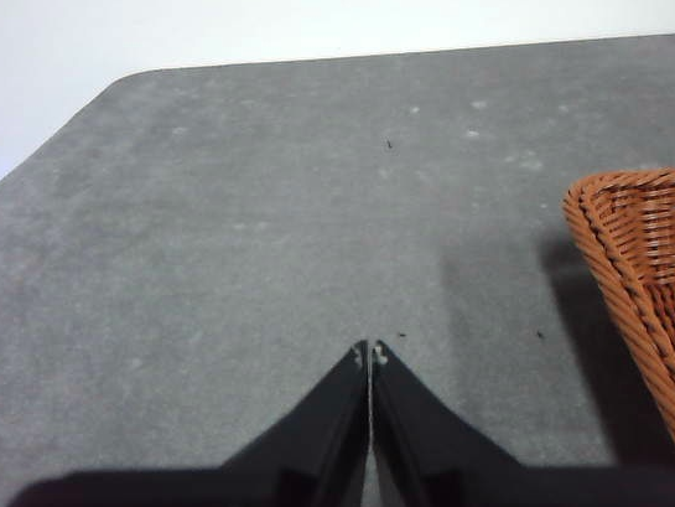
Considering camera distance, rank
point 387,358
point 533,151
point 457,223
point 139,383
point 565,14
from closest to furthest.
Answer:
1. point 387,358
2. point 139,383
3. point 457,223
4. point 533,151
5. point 565,14

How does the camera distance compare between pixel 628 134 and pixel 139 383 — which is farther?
pixel 628 134

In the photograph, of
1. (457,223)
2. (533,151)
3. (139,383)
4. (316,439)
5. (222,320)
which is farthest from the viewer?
(533,151)

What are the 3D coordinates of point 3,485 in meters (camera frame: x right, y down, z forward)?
(-0.147, 0.102, 0.257)

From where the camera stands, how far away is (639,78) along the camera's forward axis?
0.581 m

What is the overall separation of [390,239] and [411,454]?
30.5 centimetres

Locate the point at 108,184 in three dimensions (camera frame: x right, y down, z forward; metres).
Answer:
(-0.194, -0.059, 0.491)

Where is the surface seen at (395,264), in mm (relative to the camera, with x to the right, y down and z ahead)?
(37, 7, 360)

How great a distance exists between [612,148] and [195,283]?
13.84 inches

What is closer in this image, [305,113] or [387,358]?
[387,358]

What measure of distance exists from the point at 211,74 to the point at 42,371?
0.505 metres

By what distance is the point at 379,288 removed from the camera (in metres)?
0.342

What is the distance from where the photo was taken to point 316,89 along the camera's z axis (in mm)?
645

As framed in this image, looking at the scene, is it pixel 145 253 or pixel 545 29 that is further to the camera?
pixel 545 29

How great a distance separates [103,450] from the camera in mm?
267

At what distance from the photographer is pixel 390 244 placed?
379mm

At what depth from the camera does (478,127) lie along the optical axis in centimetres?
51.9

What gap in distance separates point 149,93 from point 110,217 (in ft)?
0.980

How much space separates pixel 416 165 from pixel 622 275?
0.832 ft

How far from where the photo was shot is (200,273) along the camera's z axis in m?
0.374

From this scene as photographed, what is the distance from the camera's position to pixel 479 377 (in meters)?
0.277

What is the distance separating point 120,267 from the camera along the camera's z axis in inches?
15.27

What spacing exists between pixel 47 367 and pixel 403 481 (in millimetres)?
284
